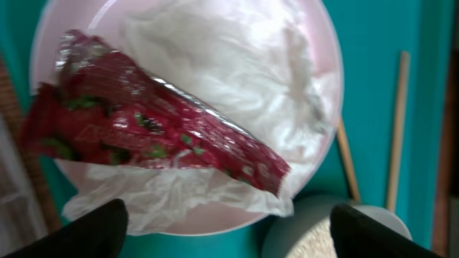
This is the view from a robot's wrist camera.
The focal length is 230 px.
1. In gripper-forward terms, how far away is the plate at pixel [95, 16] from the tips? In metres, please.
Still 0.074 metres.
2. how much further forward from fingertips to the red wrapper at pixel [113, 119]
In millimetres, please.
30 millimetres from the fingertips.
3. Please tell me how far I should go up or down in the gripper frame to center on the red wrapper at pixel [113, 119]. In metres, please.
You'd move 0.028 metres up.
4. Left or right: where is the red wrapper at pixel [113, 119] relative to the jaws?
Left, as far as I can tell.
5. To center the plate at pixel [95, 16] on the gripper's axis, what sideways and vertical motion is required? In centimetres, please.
It's 7.5 centimetres left and 7.2 centimetres up.
